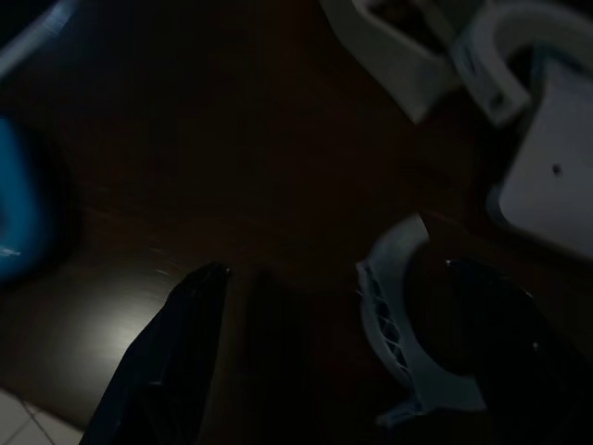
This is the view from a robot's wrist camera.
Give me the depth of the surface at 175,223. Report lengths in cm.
15.2 cm
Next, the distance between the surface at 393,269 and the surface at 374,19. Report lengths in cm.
11.0 cm
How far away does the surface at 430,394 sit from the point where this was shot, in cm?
12.6 cm
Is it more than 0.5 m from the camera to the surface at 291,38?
no
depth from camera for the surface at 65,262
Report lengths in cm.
14.3 cm
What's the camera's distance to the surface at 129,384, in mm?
63 mm
